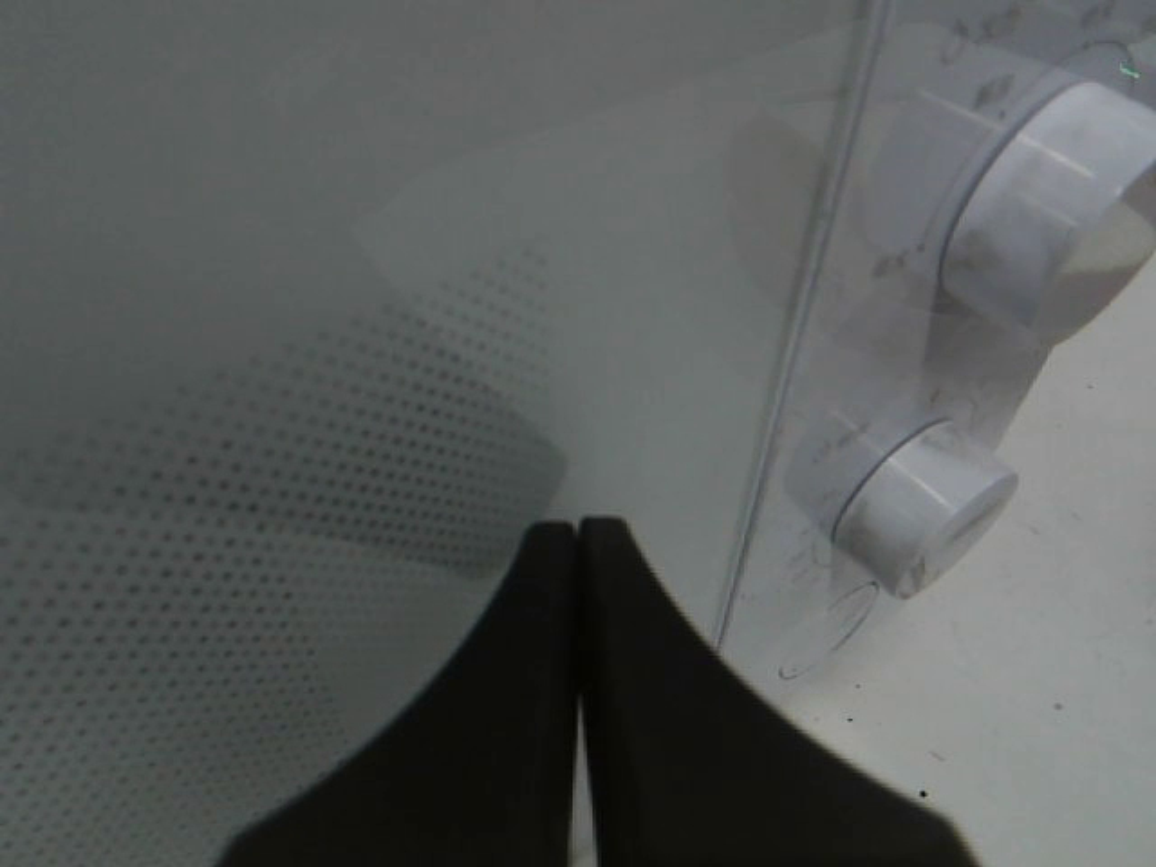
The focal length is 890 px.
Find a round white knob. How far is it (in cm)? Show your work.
Position in the image: (932, 497)
Edges: (869, 568), (978, 446)
Span in pixels = sqrt((978 - 869)^2 + (568 - 446)^2) = 164 px
Real span: about 3.4 cm
Distance from the camera = focal length * real span / span in pixels = 890 * 3.4 / 164 = 18.5 cm
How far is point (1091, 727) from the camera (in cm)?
28.1
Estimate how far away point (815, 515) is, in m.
0.19
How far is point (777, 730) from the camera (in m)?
0.07
